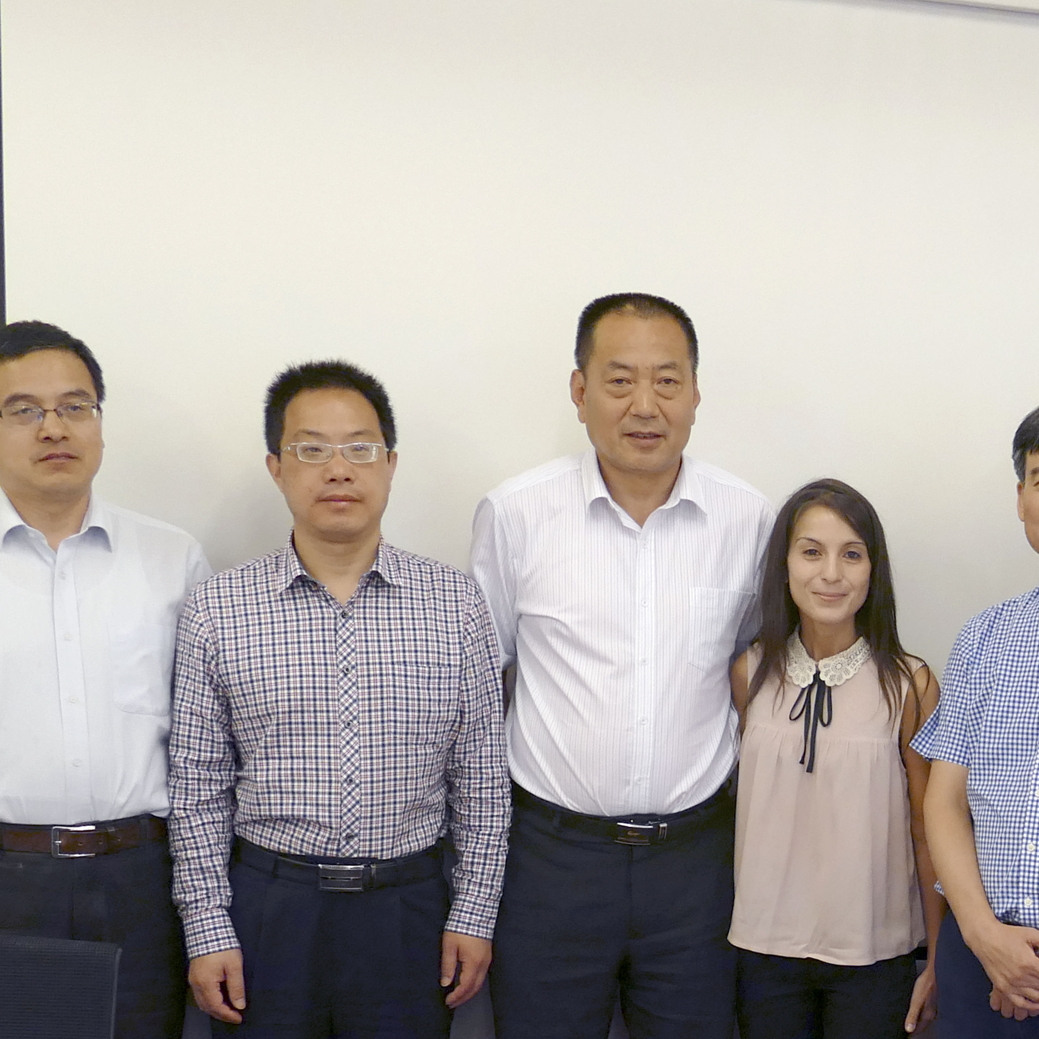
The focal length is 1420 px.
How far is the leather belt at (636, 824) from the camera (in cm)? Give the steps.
Endpoints: (513, 804), (732, 804)
Physical size ~ 33.1 cm
Size in the image = 732 - 513 = 219 px
Depth = focal length * physical size / size in the image = 1420 * 33.1 / 219 = 214.6 cm
